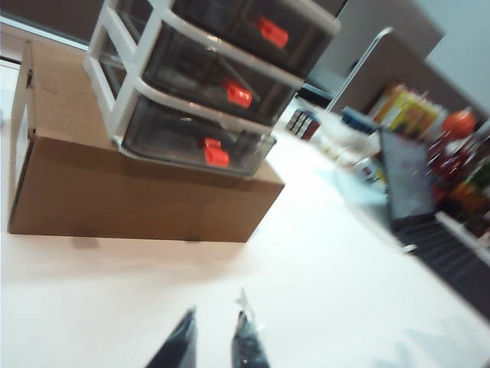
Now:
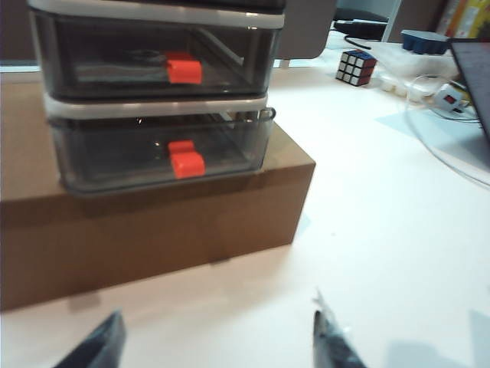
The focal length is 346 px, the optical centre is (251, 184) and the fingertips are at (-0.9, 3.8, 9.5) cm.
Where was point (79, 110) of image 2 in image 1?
[162, 97]
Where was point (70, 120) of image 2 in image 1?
[152, 102]
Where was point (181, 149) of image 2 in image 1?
[213, 145]
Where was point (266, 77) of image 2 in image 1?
[276, 115]
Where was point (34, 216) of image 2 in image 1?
[87, 160]
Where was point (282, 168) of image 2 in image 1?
[263, 181]
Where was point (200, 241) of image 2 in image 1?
[186, 219]
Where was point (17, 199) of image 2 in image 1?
[83, 143]
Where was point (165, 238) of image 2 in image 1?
[164, 209]
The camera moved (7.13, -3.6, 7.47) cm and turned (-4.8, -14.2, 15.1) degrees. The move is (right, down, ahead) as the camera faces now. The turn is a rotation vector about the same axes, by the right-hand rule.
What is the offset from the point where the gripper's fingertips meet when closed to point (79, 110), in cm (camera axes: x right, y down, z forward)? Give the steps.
Same point in image 1: (162, 97)
Lens distortion: small
Corrected for the turn = (162, 97) rotated by (4.8, 14.2, -15.1) degrees = (225, 85)
Shift in x = 225 - 79 = 146 px
Pixels from centre = 225 - 251 = -26 px
Depth = (focal length · move right - pixels from centre · move ahead) / shift = (346 · 7.13 - (-26) · 7.47) / 146 = (2466.98 - (-194.22)) / 146 = 2661.2 / 146 = 18.2 cm
Right of the camera = (x - centre x) · depth / focal length = (79 - 251) · 18.2 / 346 = -9.0 cm
Down from the camera = (y - centre y) · depth / focal length = (110 - 184) · 18.2 / 346 = -3.9 cm
Offset = (right, down, depth) - fingertips = (-9.0, -3.9, 18.2) - (-0.9, 3.8, 9.5) = (-8.1, -7.7, 8.7) cm
Between the fingers? no
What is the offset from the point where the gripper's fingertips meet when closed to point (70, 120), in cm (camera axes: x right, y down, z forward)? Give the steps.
Same point in image 1: (152, 102)
Lens distortion: small
Corrected for the turn = (152, 102) rotated by (4.8, 14.2, -15.1) degrees = (217, 93)
Shift in x = 217 - 70 = 147 px
Pixels from centre = 217 - 251 = -34 px
Depth = (focal length · move right - pixels from centre · move ahead) / shift = (346 · 7.13 - (-34) · 7.47) / 147 = (2466.98 - (-253.98)) / 147 = 2720.96 / 147 = 18.5 cm
Right of the camera = (x - centre x) · depth / focal length = (70 - 251) · 18.5 / 346 = -9.7 cm
Down from the camera = (y - centre y) · depth / focal length = (120 - 184) · 18.5 / 346 = -3.4 cm
Offset = (right, down, depth) - fingertips = (-9.7, -3.4, 18.5) - (-0.9, 3.8, 9.5) = (-8.8, -7.2, 9.0) cm
Between the fingers? no
